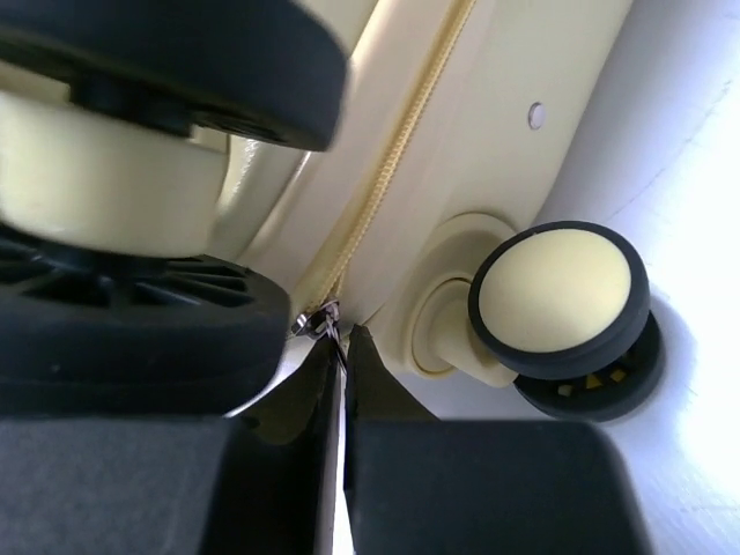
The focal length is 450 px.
Farther one, pixel x=688, y=87 or pixel x=488, y=118?
Pixel x=688, y=87
Estimate the distance between the camera and pixel x=332, y=339. I need it in mm.
~125 millimeters
Which object, pixel x=623, y=49 or pixel x=24, y=519, has more distance to the camera?
Pixel x=623, y=49
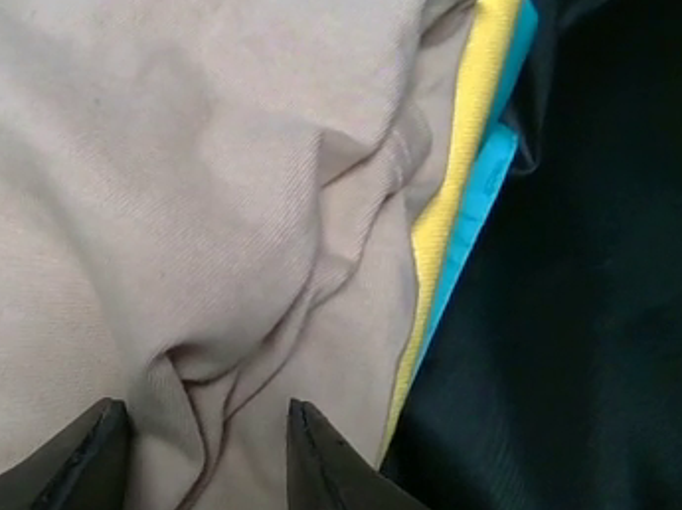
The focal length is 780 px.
Farther one, pixel x=210, y=161 or pixel x=530, y=113?
Pixel x=530, y=113
Estimate the distance between the camera and pixel x=469, y=121. I need it in mm.
~194 millimeters
Which object, pixel x=584, y=418 or pixel x=380, y=412, has more distance to the camera?
Pixel x=584, y=418
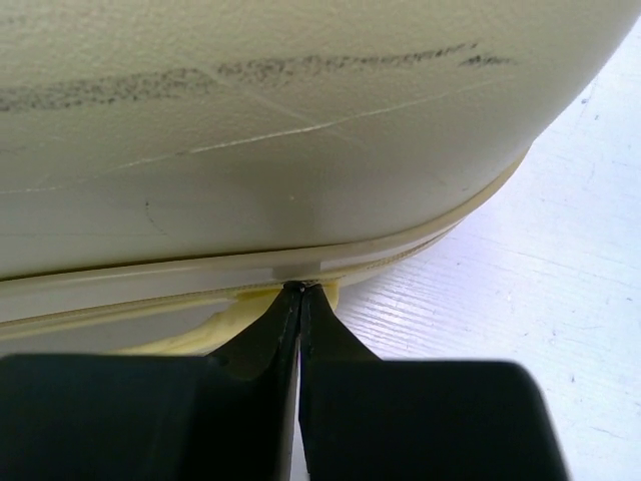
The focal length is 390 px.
Farther one, pixel x=575, y=188 or pixel x=349, y=212?
Pixel x=575, y=188
Estimate the distance between the camera and pixel x=82, y=330. I need it in mm.
~229 millimeters
Which object, pixel x=527, y=197 or pixel x=249, y=25, has more distance to the camera?
Pixel x=527, y=197
